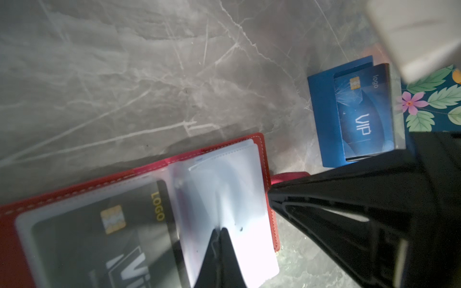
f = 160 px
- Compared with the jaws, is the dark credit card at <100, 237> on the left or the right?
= left
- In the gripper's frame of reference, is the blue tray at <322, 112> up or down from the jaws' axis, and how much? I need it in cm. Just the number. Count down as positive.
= -3.6
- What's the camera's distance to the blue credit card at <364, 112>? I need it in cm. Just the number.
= 16.9
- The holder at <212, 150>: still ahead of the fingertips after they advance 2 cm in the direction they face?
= Yep.
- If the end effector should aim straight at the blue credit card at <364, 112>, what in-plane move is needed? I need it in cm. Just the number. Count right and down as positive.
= [14.7, -3.9]
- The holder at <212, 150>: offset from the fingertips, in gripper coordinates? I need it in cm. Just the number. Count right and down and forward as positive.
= [-0.9, -3.2, 3.8]
